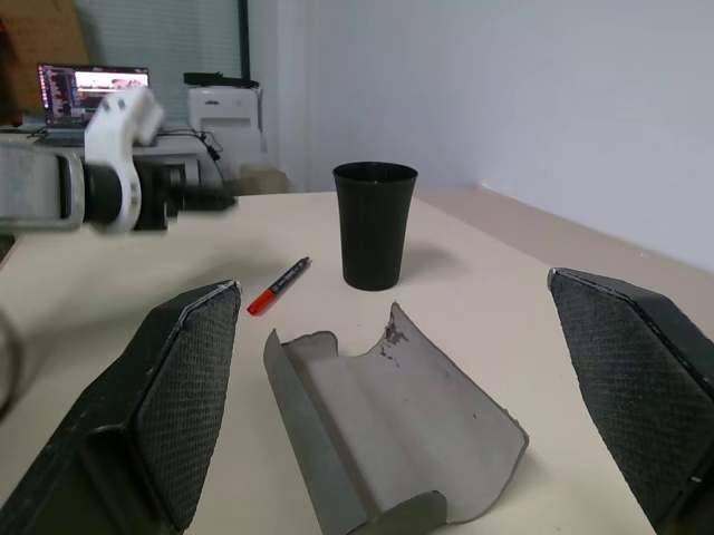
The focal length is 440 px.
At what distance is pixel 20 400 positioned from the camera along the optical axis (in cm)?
30.5

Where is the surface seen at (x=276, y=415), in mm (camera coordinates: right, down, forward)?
(-53, 99, 299)

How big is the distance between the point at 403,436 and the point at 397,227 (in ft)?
0.779

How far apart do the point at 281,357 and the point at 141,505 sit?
0.250 m

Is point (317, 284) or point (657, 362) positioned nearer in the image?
point (657, 362)

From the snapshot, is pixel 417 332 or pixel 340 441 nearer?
pixel 340 441

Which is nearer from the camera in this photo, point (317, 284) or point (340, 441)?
point (340, 441)

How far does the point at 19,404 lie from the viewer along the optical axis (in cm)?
30.2

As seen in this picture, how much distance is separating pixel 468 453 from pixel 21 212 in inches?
12.89

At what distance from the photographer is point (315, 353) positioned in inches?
13.95

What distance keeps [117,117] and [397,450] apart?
1.060ft

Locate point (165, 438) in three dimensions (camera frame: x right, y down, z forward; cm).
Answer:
(-2.7, 2.4, 6.3)

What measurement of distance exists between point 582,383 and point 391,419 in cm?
22.5

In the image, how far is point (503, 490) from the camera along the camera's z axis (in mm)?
246

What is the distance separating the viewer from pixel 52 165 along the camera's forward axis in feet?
0.992

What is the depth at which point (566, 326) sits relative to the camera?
0.095 metres

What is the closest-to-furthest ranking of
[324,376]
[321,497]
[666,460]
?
[666,460] < [321,497] < [324,376]

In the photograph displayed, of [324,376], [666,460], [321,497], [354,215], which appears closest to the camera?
[666,460]

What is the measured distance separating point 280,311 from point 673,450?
38.7 centimetres

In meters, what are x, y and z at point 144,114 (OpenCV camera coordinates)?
(-0.173, -0.129, 0.362)

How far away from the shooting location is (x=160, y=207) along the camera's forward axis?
36.8cm

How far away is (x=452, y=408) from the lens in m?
0.305

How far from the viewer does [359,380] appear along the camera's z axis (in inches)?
13.21
